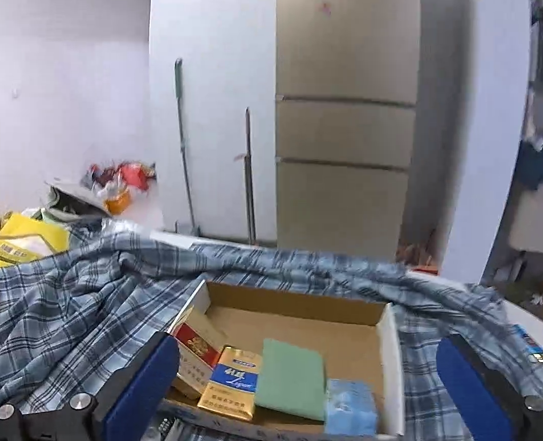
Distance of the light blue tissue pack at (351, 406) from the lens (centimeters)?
The depth is 21.5 cm.
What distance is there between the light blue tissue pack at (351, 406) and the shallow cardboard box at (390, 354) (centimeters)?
About 10.2 cm apart.
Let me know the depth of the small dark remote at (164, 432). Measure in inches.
Looks like 8.6 in.
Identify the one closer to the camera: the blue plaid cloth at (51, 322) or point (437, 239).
Should be the blue plaid cloth at (51, 322).
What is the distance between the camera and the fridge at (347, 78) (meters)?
I'd estimate 1.025 m.
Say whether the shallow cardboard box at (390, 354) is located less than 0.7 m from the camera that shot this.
yes
